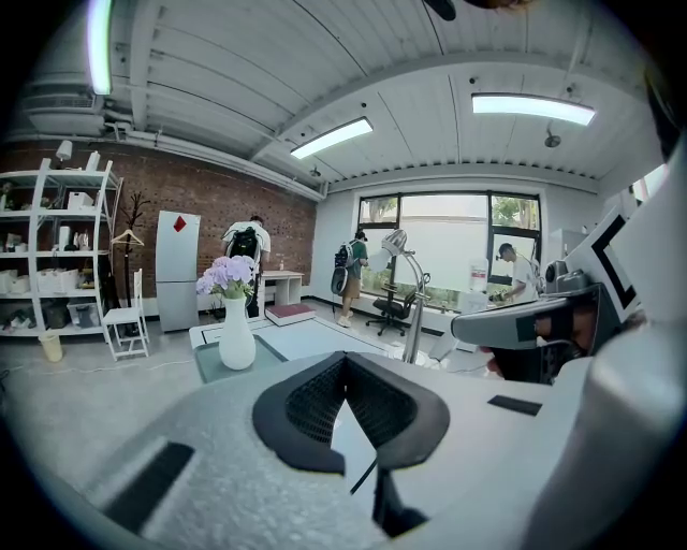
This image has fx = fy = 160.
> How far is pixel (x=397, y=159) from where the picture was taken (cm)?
230.1 cm
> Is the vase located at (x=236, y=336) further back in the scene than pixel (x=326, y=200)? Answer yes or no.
No
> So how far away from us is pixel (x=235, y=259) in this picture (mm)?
383 mm
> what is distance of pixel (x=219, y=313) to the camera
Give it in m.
2.207 m
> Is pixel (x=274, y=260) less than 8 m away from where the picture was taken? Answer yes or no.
Yes
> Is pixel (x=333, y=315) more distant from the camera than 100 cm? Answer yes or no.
Yes
